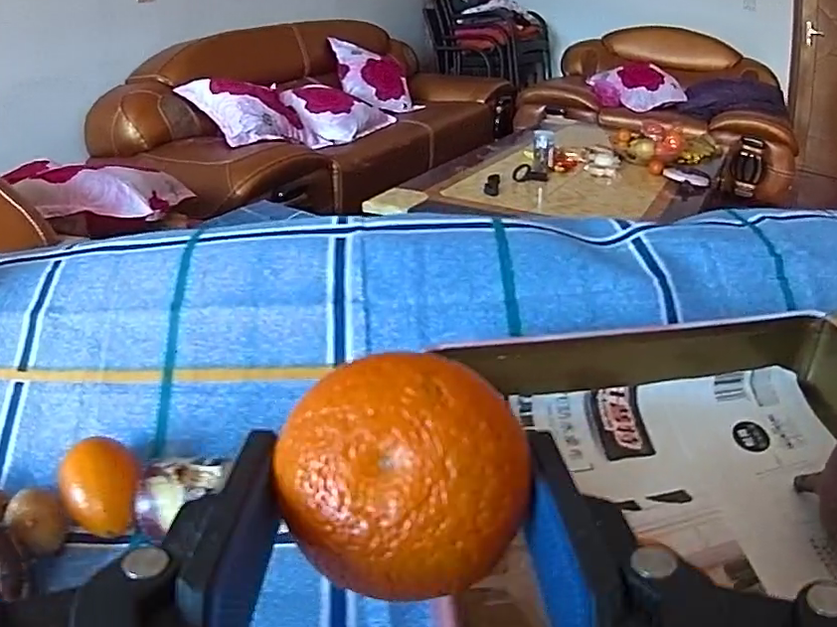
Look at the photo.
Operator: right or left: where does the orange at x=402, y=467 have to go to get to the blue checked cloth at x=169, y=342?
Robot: left
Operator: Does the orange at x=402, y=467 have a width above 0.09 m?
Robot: No.
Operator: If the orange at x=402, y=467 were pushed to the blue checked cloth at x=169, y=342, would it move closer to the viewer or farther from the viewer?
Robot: farther
